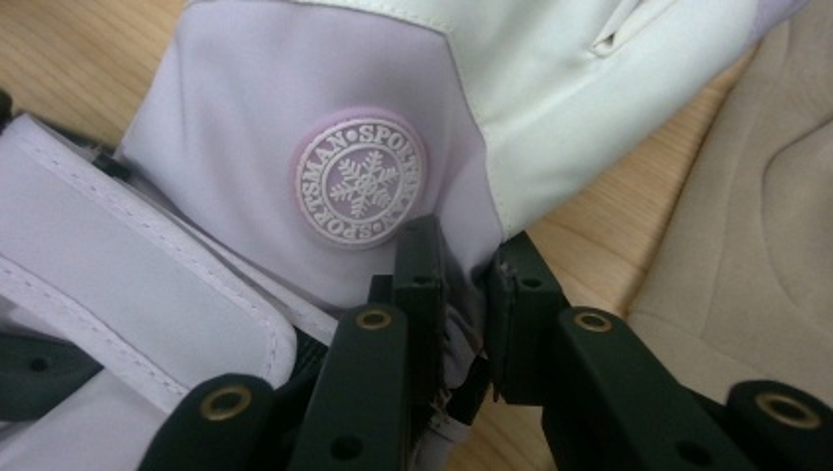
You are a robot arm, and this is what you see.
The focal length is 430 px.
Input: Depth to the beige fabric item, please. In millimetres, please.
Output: 131 mm
